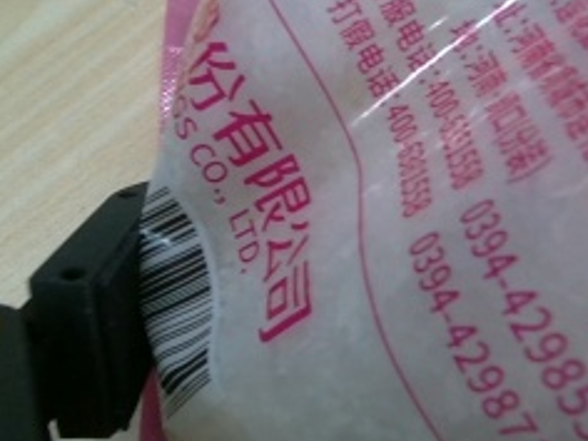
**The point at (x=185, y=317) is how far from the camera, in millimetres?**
74 mm

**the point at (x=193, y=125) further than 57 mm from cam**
Yes

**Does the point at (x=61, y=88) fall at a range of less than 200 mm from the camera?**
Yes

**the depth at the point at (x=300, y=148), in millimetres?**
73 mm

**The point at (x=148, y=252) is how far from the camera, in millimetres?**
80 mm

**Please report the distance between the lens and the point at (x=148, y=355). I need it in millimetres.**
80 mm

